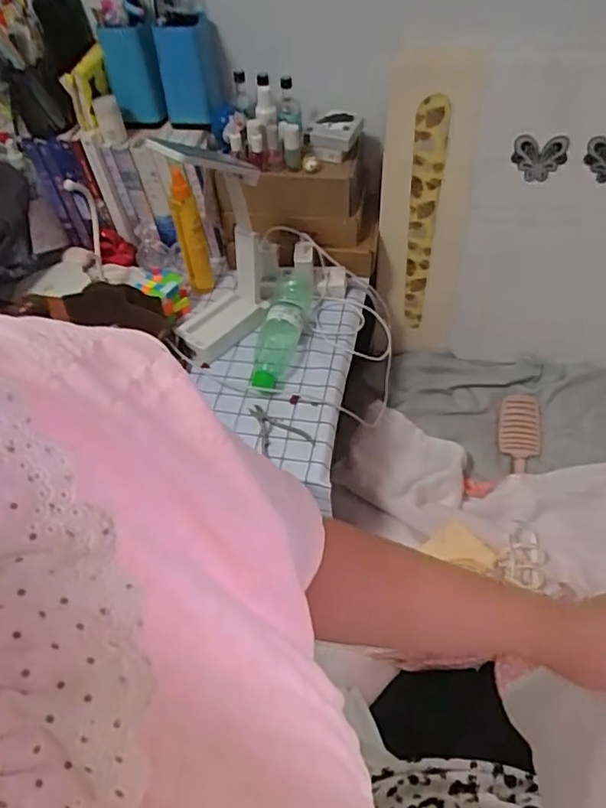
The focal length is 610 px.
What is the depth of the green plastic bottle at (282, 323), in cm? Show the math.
Edges: (304, 272), (259, 390)
Physical size ≈ 19.5 cm
Size in pixels = sqrt((304 - 259)^2 + (390 - 272)^2) = 126 px
Depth = focal length * physical size / size in pixels = 610 * 19.5 / 126 = 94.4 cm
